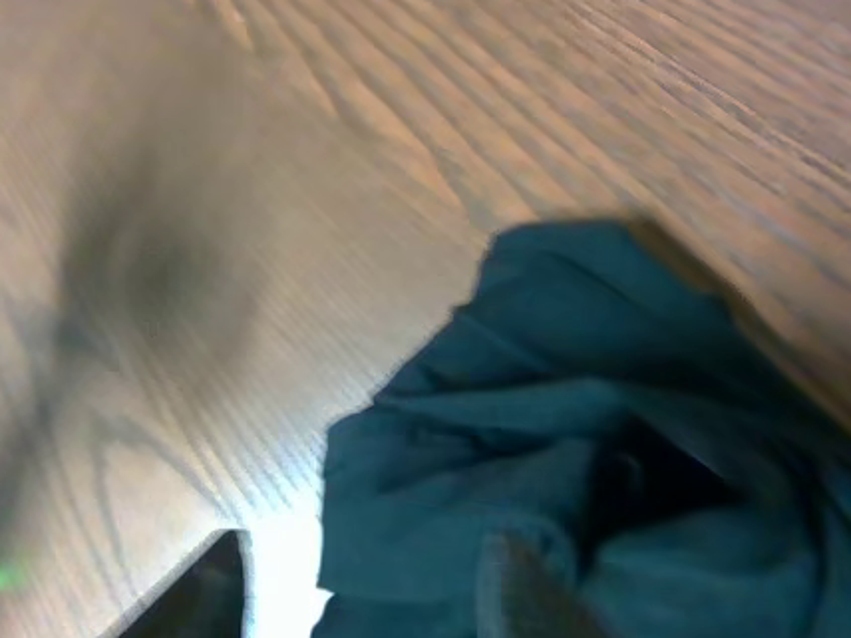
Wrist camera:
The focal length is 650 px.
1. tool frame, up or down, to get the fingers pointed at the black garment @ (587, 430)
down
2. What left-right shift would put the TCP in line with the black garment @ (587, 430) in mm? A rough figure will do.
right 74
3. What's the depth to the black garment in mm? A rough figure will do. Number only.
220
